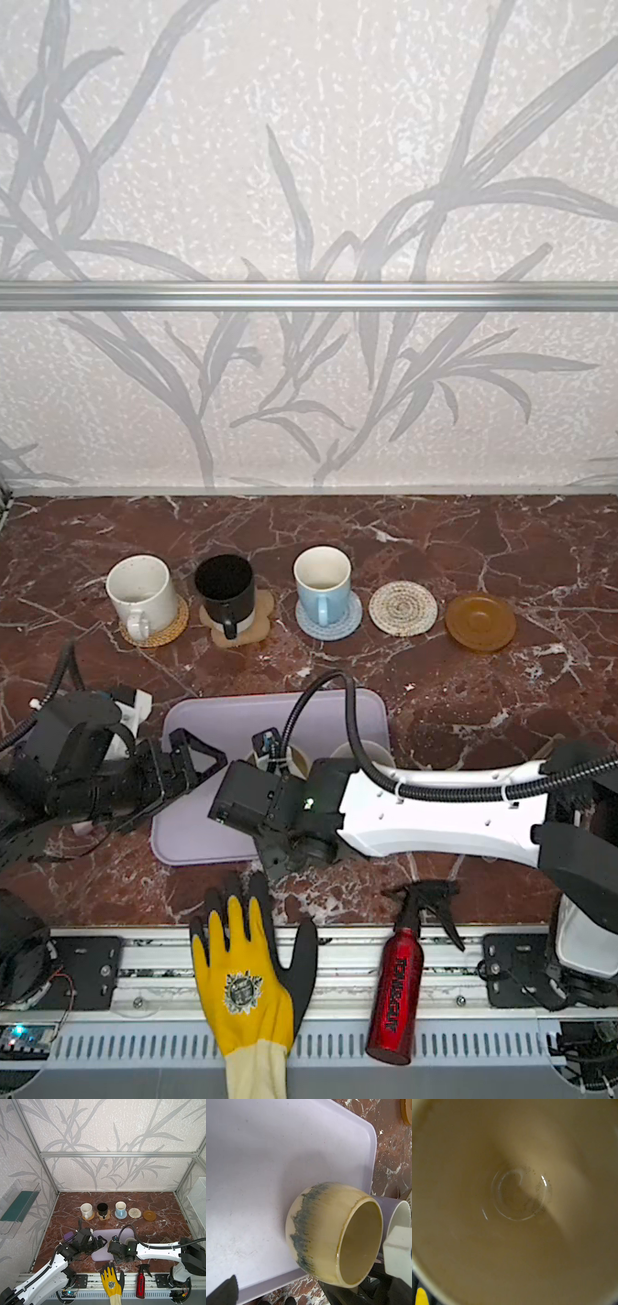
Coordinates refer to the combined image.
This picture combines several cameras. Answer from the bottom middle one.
The width across the beige-yellow cup near <323, 1229> works out to 11.1 centimeters.
The camera sees the beige-yellow cup near <323, 1229> at a depth of 14.4 centimeters.
